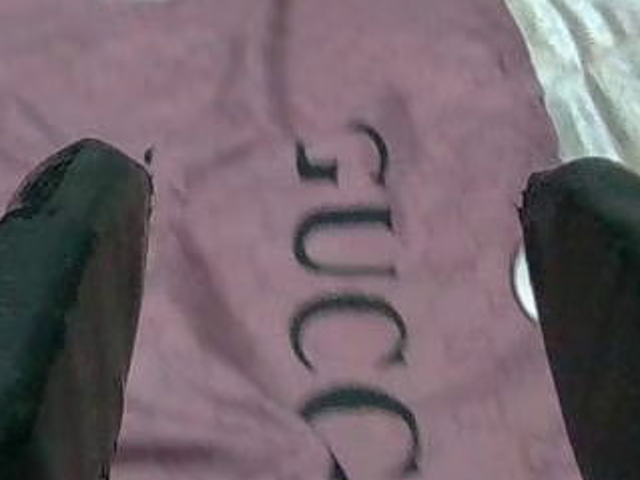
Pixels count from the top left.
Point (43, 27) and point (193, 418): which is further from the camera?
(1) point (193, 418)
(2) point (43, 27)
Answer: 2
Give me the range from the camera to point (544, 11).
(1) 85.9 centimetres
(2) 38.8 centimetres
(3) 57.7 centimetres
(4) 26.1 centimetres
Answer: 3
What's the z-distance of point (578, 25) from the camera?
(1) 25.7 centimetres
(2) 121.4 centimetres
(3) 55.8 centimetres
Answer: 3
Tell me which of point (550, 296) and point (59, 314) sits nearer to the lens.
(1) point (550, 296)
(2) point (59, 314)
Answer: 2
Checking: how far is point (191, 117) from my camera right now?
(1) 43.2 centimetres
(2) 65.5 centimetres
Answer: 1
